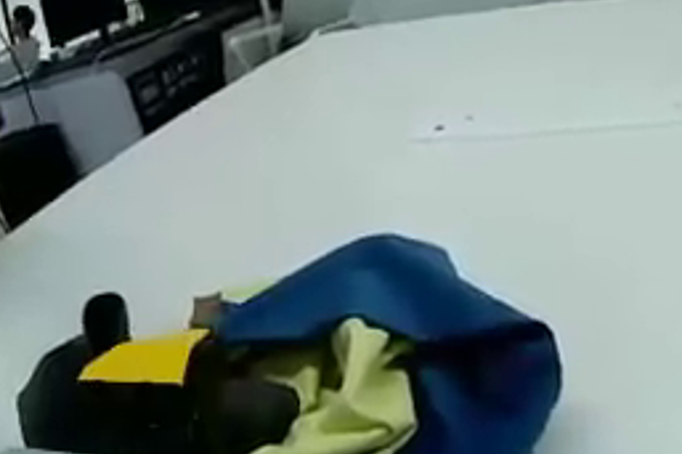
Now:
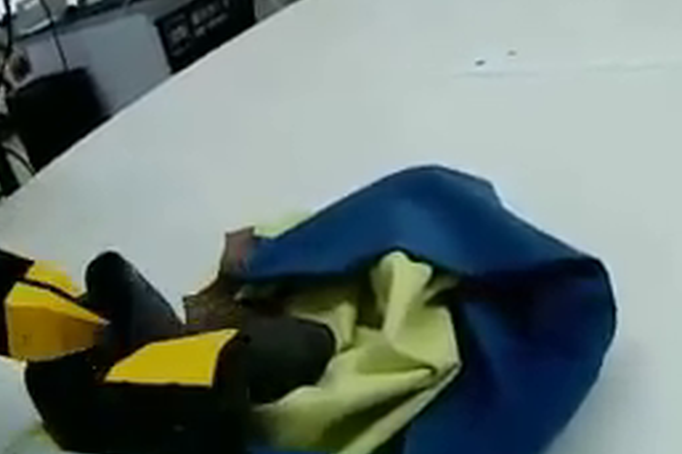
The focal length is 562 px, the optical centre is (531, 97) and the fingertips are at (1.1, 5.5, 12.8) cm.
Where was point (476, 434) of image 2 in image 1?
out of view
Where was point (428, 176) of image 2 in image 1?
[384, 245]
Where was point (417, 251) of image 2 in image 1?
[373, 317]
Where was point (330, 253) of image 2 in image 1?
[293, 319]
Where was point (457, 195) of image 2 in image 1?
[411, 263]
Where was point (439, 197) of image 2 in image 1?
[393, 266]
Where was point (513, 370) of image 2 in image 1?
[466, 429]
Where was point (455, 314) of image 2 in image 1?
[411, 376]
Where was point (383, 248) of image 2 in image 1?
[342, 314]
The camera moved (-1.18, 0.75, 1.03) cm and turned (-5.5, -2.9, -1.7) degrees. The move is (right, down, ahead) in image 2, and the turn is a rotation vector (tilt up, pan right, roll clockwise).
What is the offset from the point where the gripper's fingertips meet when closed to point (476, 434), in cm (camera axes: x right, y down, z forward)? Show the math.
In image 1: out of view, so can't triangulate
Depth by eye ≈ 16.1 cm
Right of the camera ≈ -1.8 cm
Down from the camera ≈ 11.1 cm
Offset = (right, down, depth) - fingertips = (-1.8, 11.1, 16.1) - (1.1, 5.5, 12.8) = (-2.9, 5.6, 3.3) cm
If I closed now, would that point be between the fingertips? no
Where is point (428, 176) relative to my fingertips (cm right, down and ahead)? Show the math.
In image 1: (384, 245)
Lens distortion: too large to triangulate
Depth by eye ≈ 27.0 cm
Right of the camera = (x - centre x) × depth / focal length = (428 - 531) × 27.0 / 562 = -4.9 cm
Down from the camera = (y - centre y) × depth / focal length = (176 - 97) × 27.0 / 562 = 3.8 cm
Offset = (right, down, depth) - fingertips = (-4.9, 3.8, 27.0) - (1.1, 5.5, 12.8) = (-6.0, -1.7, 14.2) cm
If I closed now, would that point be between the fingertips? no
